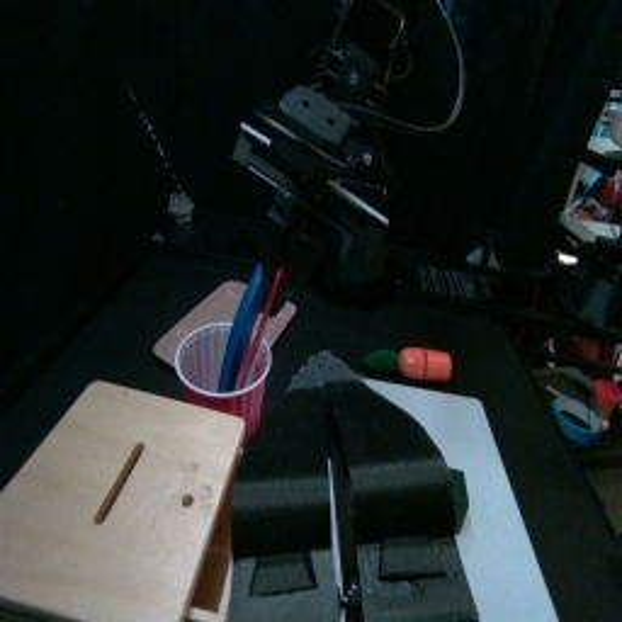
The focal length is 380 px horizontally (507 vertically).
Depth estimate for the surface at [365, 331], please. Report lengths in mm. Close to 602 millimeters.
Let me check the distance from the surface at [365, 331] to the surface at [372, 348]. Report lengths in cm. About 4 centimeters, straight-line.
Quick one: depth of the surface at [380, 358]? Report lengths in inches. 21 inches from the camera.
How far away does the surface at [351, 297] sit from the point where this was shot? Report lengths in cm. Estimated at 65 centimeters.
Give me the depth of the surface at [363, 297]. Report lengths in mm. I'd estimate 654 millimeters.
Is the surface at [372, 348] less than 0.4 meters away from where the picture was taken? No.
